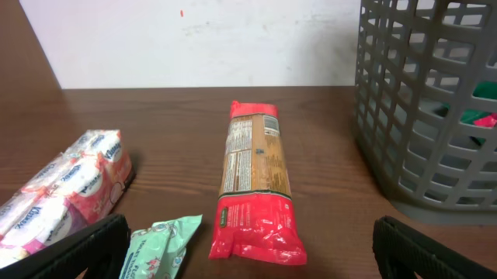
Q1. How far is it, along the gripper's heading, from the fingertips to the red pasta package @ column 256, row 235?
Options: 0.363 m | 0.667 m | 0.197 m | 0.107 m
A1. 0.107 m

Q2. How far ahead, along the approach direction, is the mint packet @ column 156, row 254 from the gripper fingers?
Options: 0.074 m | 0.046 m
A2. 0.074 m

Q3. With respect to the gripper, is the mint packet @ column 156, row 254 located on the left or on the right?
Options: right | left
A3. left

Q4. Measure the sideways offset of the red pasta package @ column 256, row 235 from the jaws.
A4. Right: 0.007 m

Q5. From the gripper's perspective, how far above or below its aim is the red pasta package @ column 256, row 235?
Options: down: 0.119 m | up: 0.119 m
A5. down: 0.119 m

